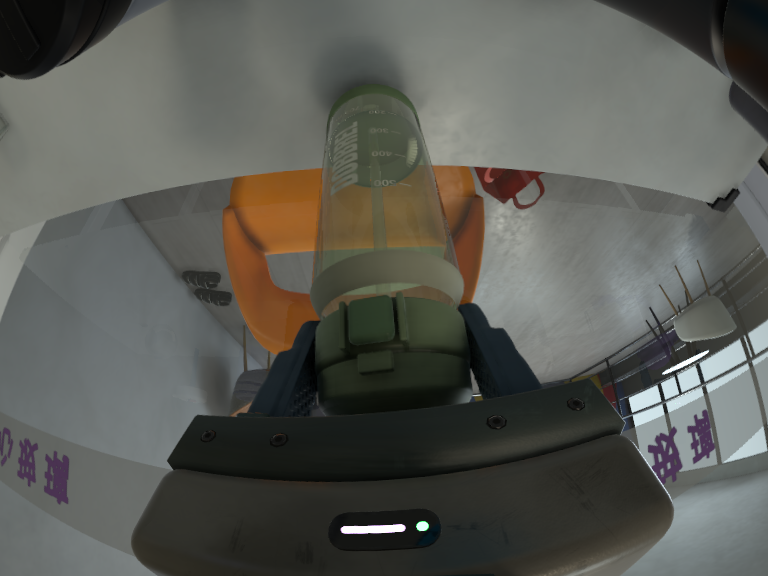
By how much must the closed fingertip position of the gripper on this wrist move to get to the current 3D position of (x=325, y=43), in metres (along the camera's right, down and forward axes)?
(-0.051, -0.218, 0.040)

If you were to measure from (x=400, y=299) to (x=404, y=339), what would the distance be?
0.049ft

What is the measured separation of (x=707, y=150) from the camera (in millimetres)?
264

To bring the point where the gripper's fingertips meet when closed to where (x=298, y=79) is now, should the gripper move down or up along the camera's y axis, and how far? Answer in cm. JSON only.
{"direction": "up", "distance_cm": 20.0}

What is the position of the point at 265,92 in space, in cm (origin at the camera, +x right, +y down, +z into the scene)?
(-10.5, -17.3, 23.4)

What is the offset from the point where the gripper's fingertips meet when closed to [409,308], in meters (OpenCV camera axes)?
(0.006, -0.014, -0.045)

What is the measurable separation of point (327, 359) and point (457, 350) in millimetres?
50

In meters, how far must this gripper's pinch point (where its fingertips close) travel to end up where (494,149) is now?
0.248

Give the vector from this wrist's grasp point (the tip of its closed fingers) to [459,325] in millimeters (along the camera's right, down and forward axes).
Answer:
(27, -6, -35)

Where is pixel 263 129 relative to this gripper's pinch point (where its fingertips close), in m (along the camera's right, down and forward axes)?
(-0.119, -0.173, 0.105)

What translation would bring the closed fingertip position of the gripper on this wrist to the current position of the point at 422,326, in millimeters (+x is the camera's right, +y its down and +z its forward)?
(10, -7, -48)

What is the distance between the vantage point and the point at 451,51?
0.214m

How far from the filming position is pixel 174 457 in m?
0.060

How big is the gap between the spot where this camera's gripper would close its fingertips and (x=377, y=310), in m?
0.055

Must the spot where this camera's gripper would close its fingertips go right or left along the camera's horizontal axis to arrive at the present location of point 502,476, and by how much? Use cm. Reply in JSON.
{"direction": "right", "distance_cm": 1.9}

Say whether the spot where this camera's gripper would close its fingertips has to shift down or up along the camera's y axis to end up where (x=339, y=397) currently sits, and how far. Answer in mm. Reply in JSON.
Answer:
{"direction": "down", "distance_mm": 18}

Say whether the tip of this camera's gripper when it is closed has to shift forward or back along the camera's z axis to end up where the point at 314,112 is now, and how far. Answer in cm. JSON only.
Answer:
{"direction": "forward", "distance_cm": 9.7}

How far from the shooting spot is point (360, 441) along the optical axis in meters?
0.065

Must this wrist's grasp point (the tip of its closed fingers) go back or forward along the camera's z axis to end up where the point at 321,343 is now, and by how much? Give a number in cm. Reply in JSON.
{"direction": "back", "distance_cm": 3.6}
